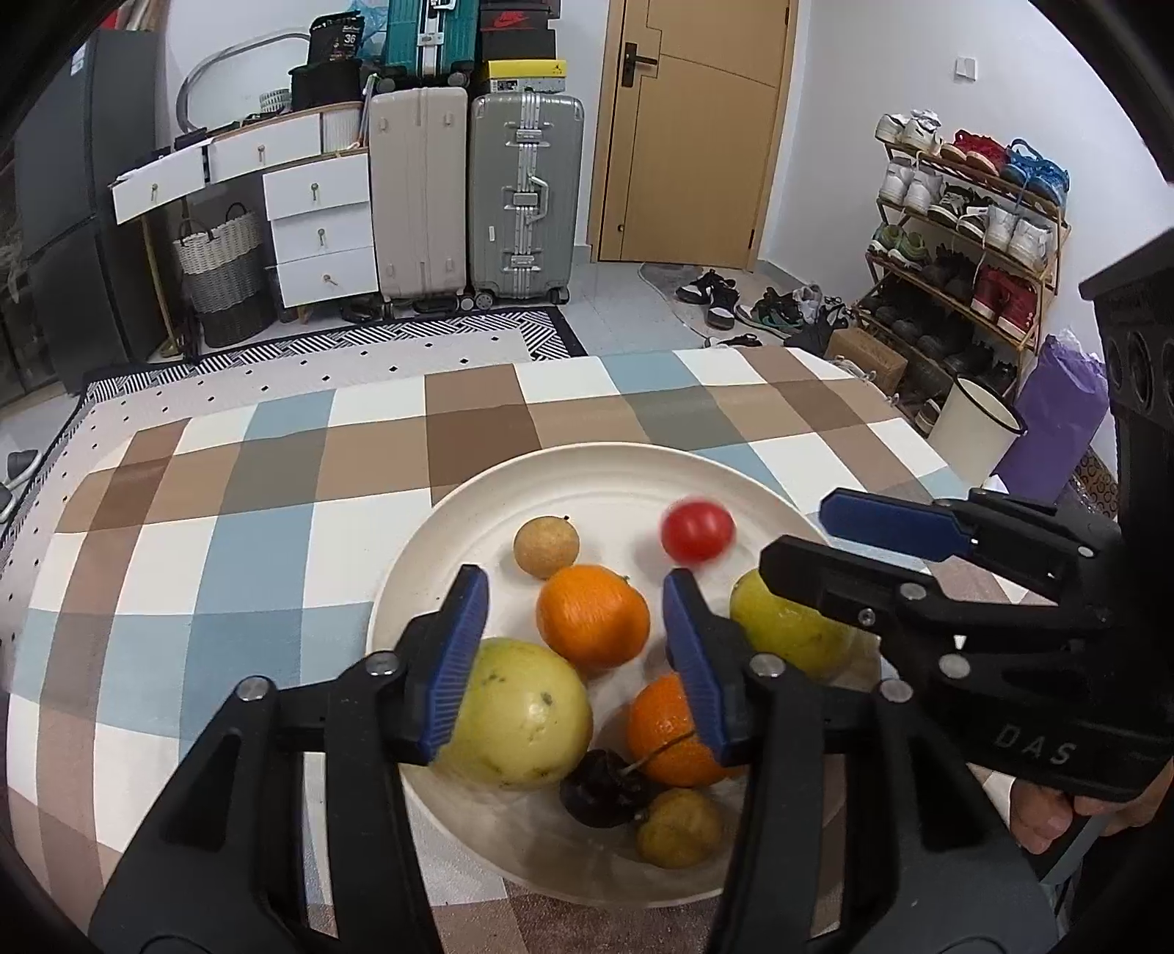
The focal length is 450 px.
which one closer to camera, the dark cherry or the table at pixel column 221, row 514?
=> The dark cherry
Which has the larger distance to the camera, the large yellow guava or the red tomato?
=> The red tomato
Grasp planning: width of the red tomato? [cm]
=> 3.8 centimetres
Which is closer to the camera if you compare the cream plate and the small brown fruit?
=> The small brown fruit
